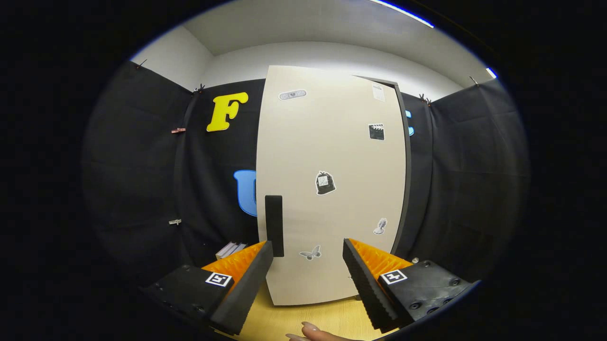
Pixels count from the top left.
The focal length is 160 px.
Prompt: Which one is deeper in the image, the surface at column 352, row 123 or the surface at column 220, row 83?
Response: The surface at column 220, row 83.

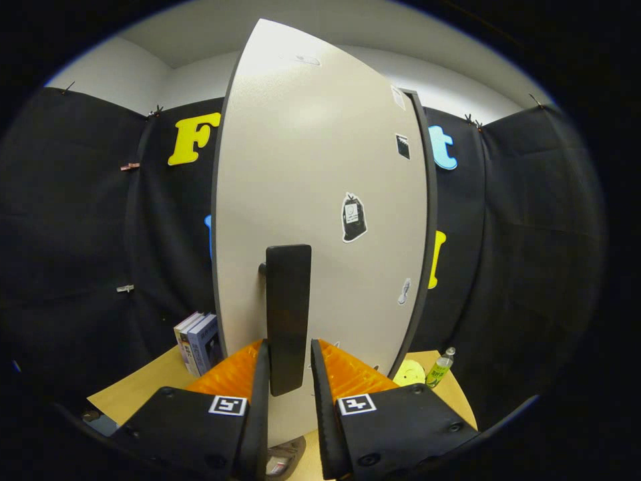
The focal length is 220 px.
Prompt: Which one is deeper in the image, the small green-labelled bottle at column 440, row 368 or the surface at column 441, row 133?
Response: The surface at column 441, row 133.

